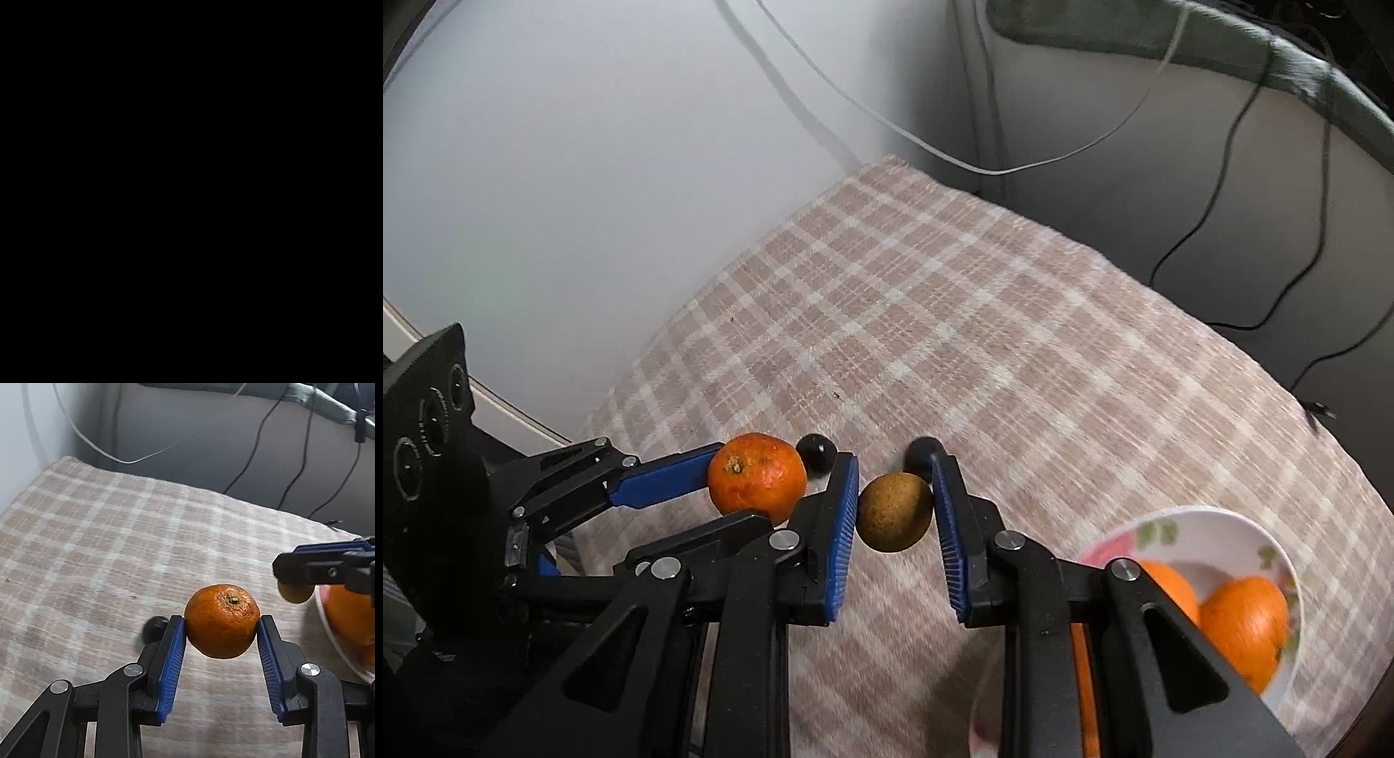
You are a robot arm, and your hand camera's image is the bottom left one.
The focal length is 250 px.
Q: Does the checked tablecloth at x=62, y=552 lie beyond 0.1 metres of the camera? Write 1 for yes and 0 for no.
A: 1
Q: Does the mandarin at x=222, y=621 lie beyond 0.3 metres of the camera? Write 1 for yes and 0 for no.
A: 0
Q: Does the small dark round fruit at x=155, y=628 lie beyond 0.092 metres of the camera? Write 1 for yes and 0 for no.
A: 1
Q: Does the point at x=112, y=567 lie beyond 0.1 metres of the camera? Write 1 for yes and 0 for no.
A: 1
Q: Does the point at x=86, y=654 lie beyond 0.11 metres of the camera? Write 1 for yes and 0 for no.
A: 1
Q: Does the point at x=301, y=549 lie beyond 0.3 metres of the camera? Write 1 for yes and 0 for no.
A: 0
